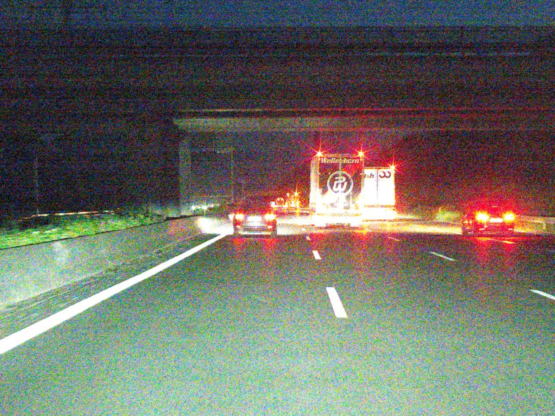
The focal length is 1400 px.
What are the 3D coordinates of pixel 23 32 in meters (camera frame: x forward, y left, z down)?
(48.13, 8.73, -5.99)

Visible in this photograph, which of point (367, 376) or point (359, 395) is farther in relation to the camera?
point (367, 376)

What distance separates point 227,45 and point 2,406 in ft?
125

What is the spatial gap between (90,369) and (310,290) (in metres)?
11.0

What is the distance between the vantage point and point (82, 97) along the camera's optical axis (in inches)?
1998

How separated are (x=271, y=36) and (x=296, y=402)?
125 ft

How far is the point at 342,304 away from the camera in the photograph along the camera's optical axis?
2050 cm

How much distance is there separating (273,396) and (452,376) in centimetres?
208

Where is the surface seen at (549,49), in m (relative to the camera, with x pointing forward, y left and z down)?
(47.95, -9.33, -5.43)

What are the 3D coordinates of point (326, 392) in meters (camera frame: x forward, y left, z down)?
(11.24, -0.40, 1.48)

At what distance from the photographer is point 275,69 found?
4777cm

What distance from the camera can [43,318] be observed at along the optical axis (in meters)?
18.4

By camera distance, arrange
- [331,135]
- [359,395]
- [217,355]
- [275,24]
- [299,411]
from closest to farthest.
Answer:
[299,411] → [359,395] → [217,355] → [275,24] → [331,135]

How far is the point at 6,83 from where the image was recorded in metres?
47.9

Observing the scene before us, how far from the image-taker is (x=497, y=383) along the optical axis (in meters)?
11.9

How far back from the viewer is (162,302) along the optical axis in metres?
21.1

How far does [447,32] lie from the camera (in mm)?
47986

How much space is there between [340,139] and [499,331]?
2222 inches

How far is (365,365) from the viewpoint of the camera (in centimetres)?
1319

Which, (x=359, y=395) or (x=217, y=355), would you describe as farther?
(x=217, y=355)

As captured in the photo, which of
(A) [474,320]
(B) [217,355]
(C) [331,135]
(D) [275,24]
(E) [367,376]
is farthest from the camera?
(C) [331,135]

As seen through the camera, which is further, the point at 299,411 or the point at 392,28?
the point at 392,28

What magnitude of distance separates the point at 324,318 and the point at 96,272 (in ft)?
33.0
